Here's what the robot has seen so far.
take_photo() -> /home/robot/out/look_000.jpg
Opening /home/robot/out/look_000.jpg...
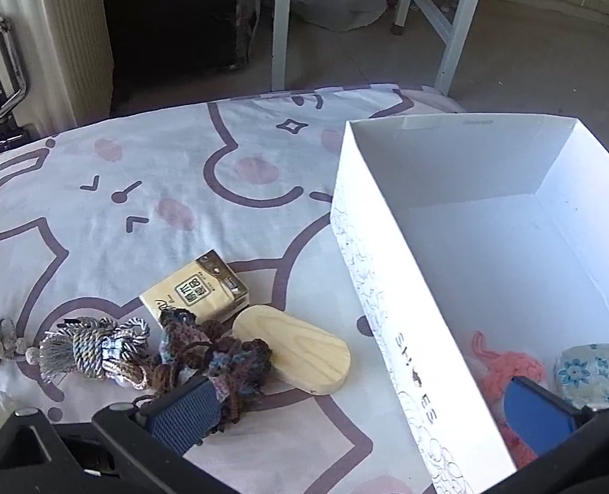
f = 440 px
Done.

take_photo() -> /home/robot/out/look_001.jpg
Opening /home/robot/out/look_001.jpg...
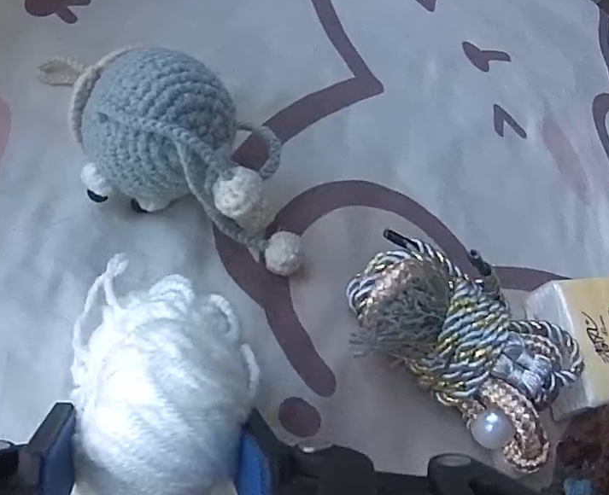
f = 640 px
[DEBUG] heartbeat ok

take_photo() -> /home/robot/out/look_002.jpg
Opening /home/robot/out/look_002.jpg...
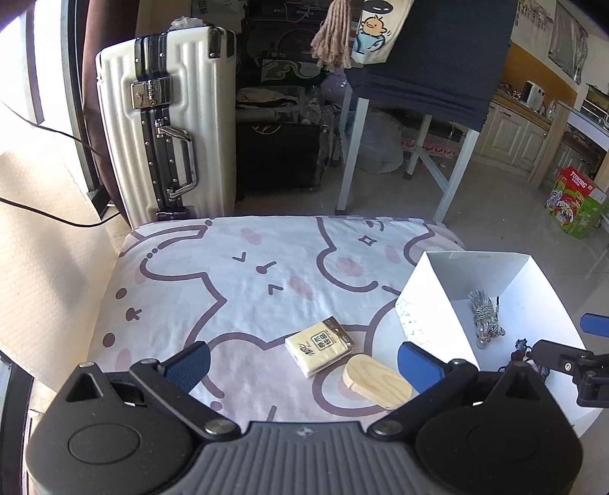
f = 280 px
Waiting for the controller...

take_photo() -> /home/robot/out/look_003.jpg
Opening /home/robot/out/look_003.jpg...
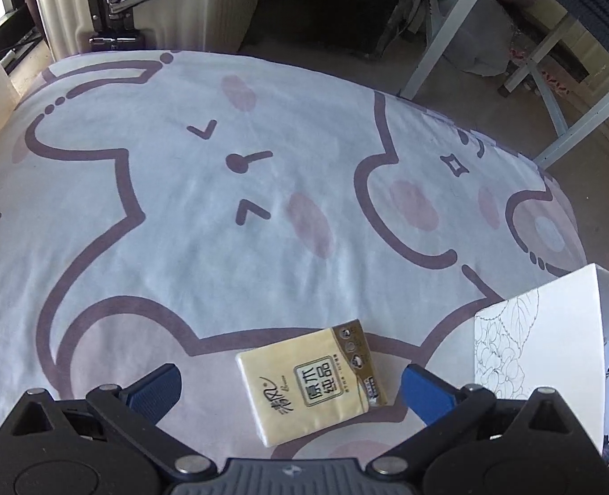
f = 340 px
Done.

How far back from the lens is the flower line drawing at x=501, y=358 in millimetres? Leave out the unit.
195
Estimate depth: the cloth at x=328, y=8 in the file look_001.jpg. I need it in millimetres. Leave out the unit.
301
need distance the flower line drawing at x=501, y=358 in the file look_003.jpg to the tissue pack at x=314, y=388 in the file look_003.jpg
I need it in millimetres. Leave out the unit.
136
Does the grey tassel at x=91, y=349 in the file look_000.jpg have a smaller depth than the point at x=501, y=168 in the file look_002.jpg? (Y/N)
Y.
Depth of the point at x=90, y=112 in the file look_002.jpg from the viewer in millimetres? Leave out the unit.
375
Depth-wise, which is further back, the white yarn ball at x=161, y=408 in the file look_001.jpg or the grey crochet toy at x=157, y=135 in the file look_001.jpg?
grey crochet toy
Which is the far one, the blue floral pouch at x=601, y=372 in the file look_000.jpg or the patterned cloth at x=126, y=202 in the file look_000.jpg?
patterned cloth
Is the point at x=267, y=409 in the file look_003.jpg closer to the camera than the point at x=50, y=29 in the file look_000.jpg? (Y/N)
Y.
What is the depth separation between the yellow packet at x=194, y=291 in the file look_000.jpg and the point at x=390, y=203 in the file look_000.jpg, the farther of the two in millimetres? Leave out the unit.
82
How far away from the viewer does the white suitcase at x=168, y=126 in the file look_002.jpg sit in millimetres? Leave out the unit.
389
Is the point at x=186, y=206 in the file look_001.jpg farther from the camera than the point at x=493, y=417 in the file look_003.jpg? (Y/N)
Y.
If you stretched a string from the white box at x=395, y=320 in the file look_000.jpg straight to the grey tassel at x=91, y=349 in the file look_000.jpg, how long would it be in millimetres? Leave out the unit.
220
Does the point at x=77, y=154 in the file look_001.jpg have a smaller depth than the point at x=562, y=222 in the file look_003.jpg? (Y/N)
Y.
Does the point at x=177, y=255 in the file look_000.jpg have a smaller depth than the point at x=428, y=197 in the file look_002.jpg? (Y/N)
Y.
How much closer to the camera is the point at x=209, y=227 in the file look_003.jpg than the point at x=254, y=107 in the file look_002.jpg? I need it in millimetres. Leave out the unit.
535
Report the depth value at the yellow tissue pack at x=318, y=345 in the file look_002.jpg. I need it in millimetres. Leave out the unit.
342
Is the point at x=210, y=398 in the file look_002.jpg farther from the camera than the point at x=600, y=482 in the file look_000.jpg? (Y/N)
Y.
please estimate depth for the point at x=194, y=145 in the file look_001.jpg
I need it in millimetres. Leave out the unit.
179
